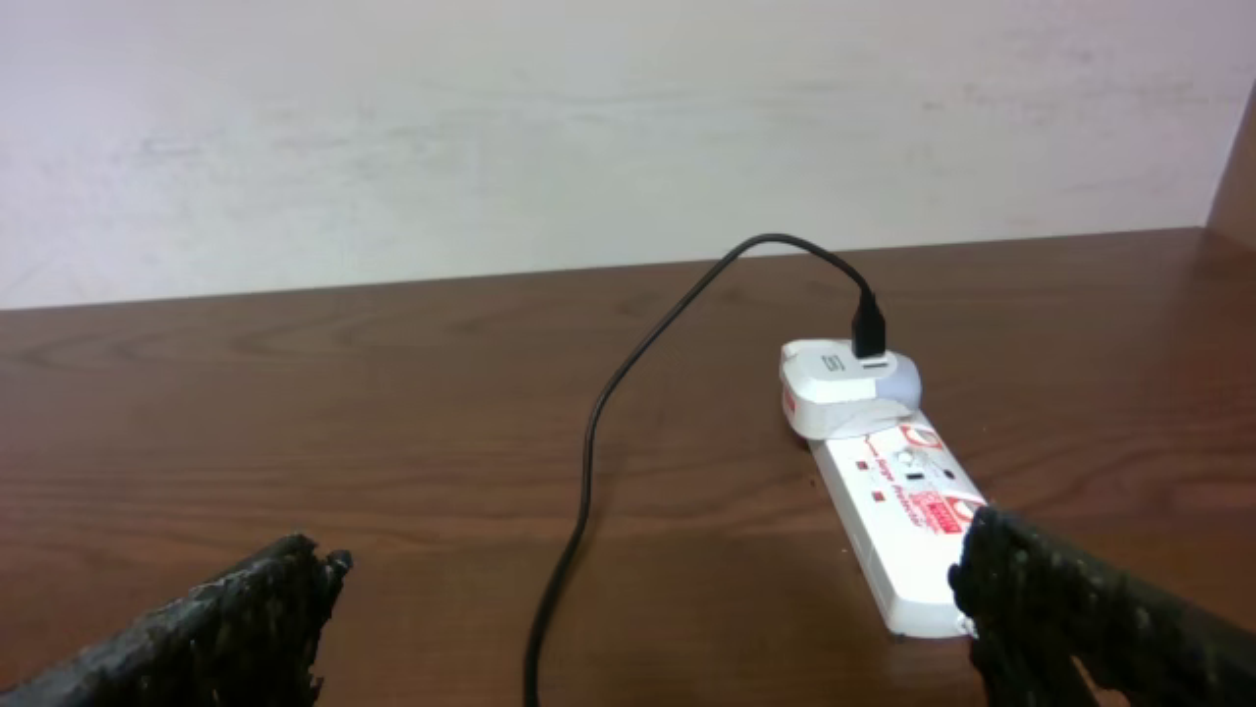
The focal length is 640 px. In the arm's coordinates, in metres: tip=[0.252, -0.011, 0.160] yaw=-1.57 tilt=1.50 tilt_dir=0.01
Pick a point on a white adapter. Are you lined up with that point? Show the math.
White adapter: at (905, 493)
Spot straight below the gripper: below the image
Offset right in the image ≈ 0.124 m
Offset up in the image ≈ 0.171 m
Image right, in the arm's axes = (cos(yaw), sin(yaw)) = (cos(-1.57), sin(-1.57)) = (0.001, -1.000)
Image up, in the arm's axes = (-sin(yaw), cos(yaw)) = (1.000, 0.001)
Move = offset right × image right + offset up × image up = 0.124 × (0.001, -1.000) + 0.171 × (1.000, 0.001) = (0.171, -0.124) m
Target = tip + move = (0.252, -0.011) + (0.171, -0.124) = (0.423, -0.135) m
Length of the move = √(0.171² + (-0.124)²) = 0.211 m
Lined up (within 0.02 m)? 0.211 ≥ 0.02, so no
